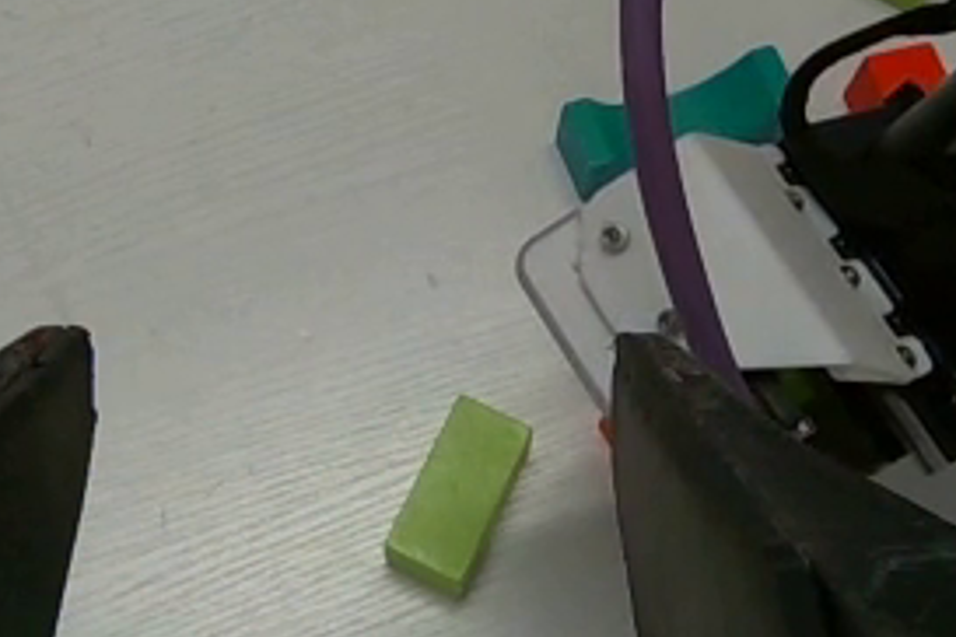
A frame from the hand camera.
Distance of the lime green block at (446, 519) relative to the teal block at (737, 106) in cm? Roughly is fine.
~17 cm.
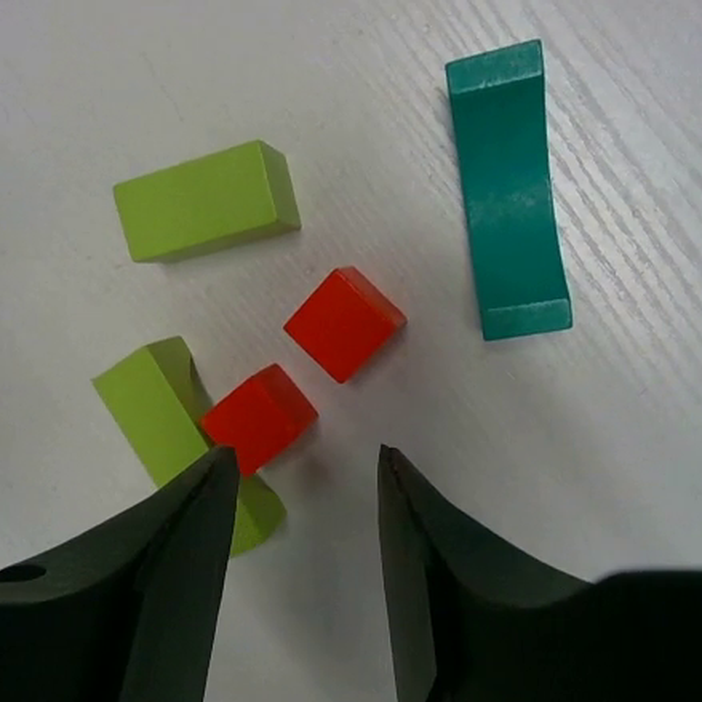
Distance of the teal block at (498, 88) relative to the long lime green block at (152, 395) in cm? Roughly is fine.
~14 cm.
